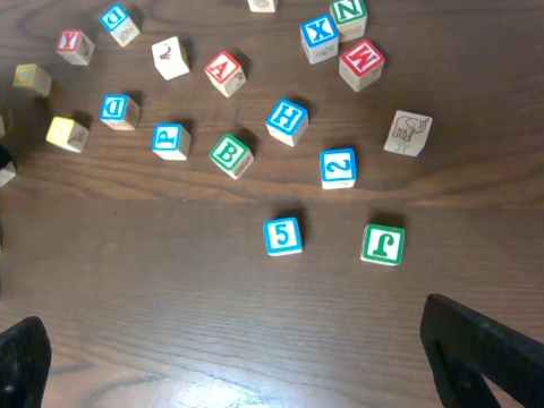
To withdraw sideways from the yellow cube seen at (68, 134), should the gripper move to the left or to the right?
Answer: right
Is the pale picture cube seen at (410, 128) to the right of the yellow cube seen at (68, 134) or to the left of it, in the image?
Answer: right
If the gripper travels 0.4 metres the way it's pointing, do its fingertips pass the point level with the pale picture cube seen at (410, 128)? (Y/N)
Answer: Y
